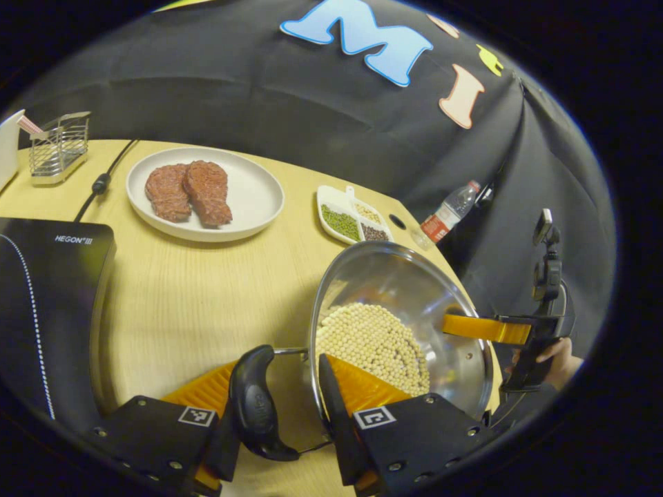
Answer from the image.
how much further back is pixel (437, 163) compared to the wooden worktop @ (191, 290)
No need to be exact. 53 centimetres
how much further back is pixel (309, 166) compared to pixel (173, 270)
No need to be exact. 37 centimetres
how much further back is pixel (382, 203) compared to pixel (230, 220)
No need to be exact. 39 centimetres
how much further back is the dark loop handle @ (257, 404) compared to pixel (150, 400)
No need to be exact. 3 centimetres
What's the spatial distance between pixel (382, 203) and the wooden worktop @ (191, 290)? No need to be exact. 57 centimetres
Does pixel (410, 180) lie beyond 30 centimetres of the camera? yes
